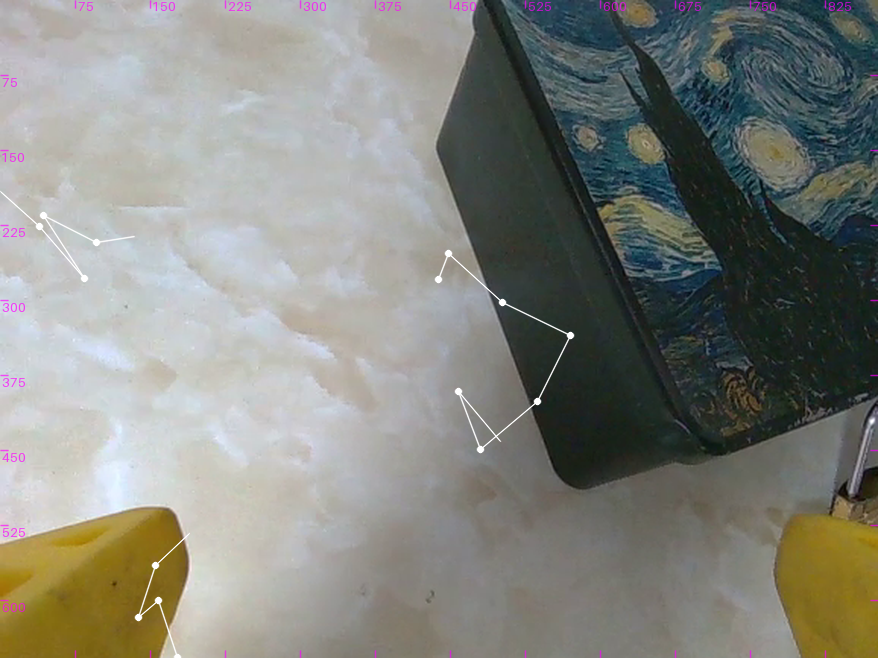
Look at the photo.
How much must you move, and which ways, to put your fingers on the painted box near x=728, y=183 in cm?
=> right by 8.3, up by 2.6 and forward by 13.3
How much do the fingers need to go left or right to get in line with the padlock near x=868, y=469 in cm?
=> right by 16.6
